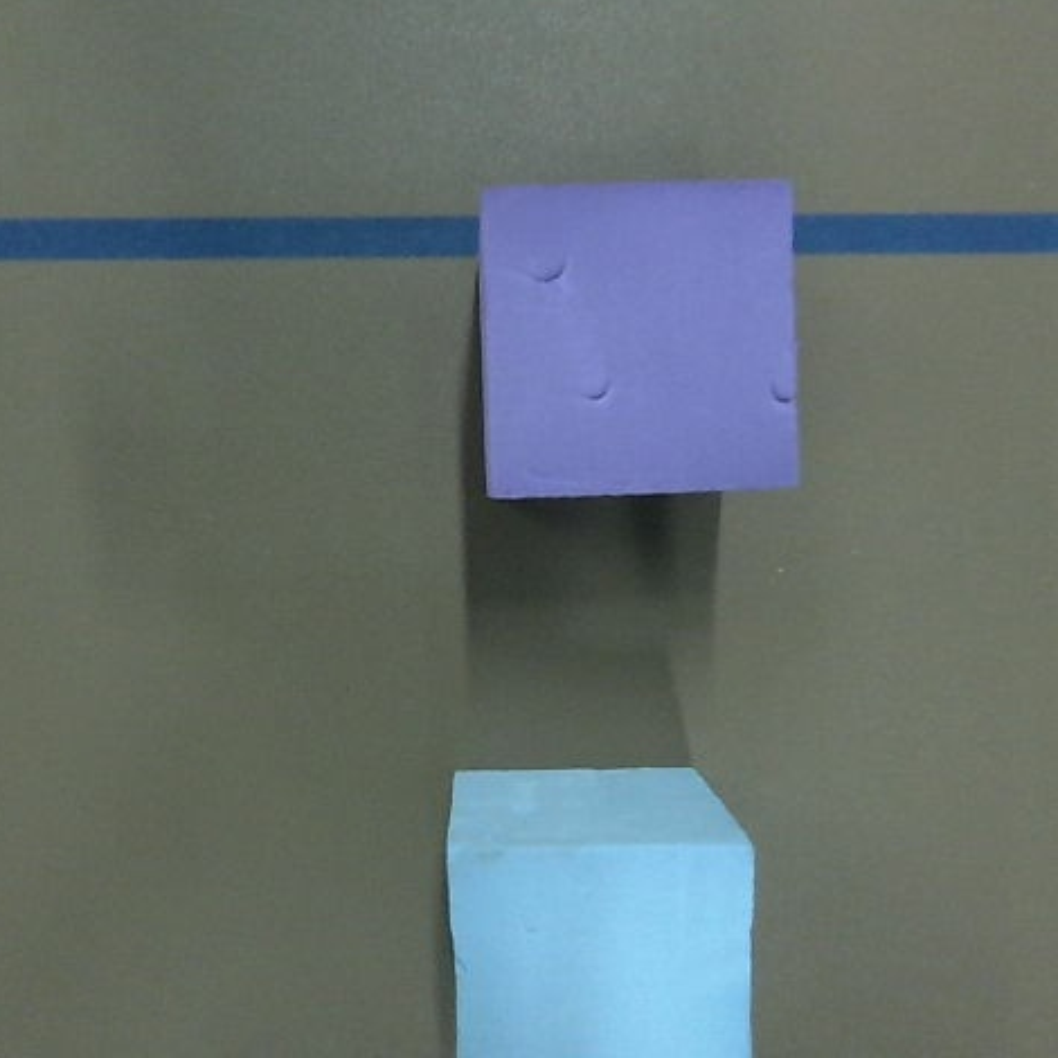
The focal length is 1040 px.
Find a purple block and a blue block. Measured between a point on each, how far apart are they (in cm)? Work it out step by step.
Purple block: at (638, 302), depth ≈ 20.3 cm
Blue block: at (604, 883), depth ≈ 20.6 cm
Gap across the image ≈ 11.5 cm
Depth gap = 20.6 - 20.3 = 0.3 cm
Straight-line distance = √(gap across the image² + depth gap²) = √(11.5² + 0.3²) = 11.5 cm
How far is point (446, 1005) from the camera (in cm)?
26.6
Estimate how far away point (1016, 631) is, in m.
0.268
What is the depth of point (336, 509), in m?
0.261
